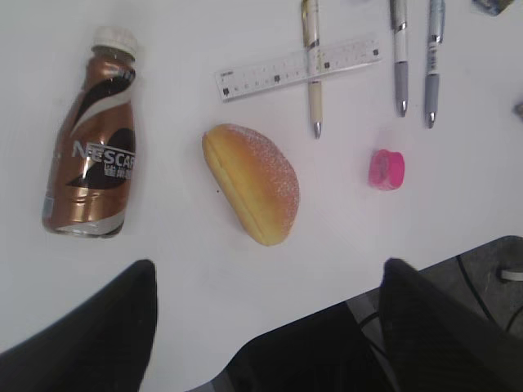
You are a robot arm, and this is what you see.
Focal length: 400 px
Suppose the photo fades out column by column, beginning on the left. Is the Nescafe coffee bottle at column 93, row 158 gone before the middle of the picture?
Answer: Yes
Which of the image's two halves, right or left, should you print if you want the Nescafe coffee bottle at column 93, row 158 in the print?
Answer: Left
